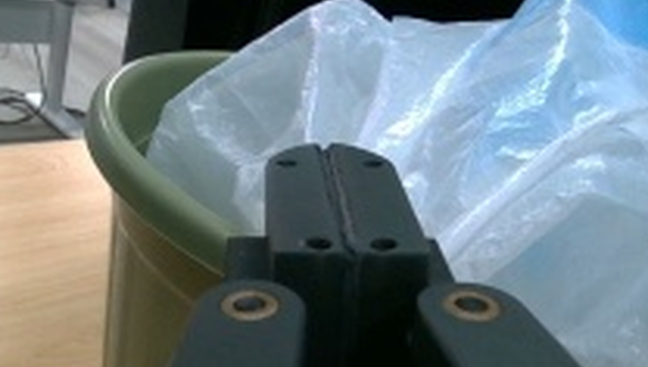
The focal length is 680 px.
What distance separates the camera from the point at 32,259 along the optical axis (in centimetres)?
45.4

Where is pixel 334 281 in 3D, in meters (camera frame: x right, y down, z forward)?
(0.001, 0.013, 0.089)

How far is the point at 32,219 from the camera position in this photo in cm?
50.2

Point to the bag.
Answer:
(540, 163)

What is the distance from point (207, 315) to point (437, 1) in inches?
61.64

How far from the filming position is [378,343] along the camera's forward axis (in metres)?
0.091

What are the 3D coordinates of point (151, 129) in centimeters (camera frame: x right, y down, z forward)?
(-6.8, -2.1, 26.4)

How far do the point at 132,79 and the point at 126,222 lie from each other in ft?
0.227

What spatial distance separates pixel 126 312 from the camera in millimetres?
208

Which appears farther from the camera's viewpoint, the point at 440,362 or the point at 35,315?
the point at 35,315

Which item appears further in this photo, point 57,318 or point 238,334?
point 57,318

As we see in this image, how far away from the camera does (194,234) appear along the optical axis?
162 millimetres

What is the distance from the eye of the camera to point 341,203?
10.5 cm

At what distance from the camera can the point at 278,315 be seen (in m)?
0.074

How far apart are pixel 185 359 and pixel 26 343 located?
361 mm

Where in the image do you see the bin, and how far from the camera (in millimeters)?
(141, 259), 191 millimeters

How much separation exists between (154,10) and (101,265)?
1.765 metres

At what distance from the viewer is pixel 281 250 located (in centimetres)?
8.9
